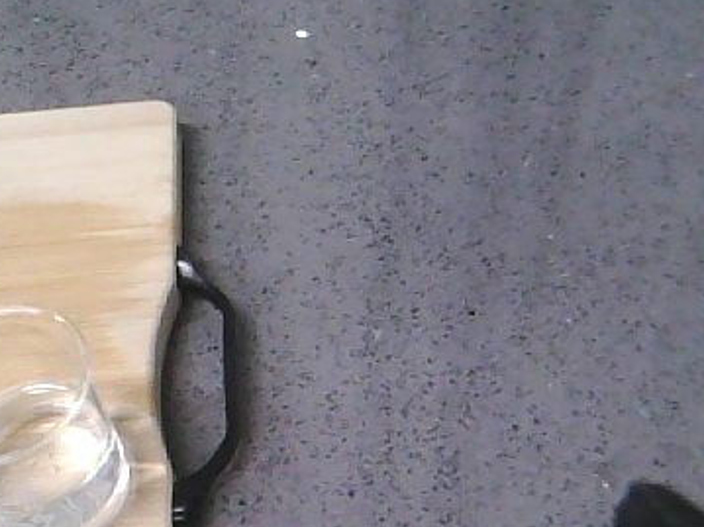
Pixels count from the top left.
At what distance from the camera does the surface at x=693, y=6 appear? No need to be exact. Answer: 18 inches
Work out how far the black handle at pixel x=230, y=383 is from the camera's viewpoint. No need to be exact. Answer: 13 inches
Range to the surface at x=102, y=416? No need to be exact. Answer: 10 inches
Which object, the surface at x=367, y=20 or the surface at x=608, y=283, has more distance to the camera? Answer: the surface at x=367, y=20
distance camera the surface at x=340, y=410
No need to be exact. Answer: 13 inches
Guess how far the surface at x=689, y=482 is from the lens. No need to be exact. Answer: 12 inches
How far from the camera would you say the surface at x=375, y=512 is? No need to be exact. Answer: 12 inches
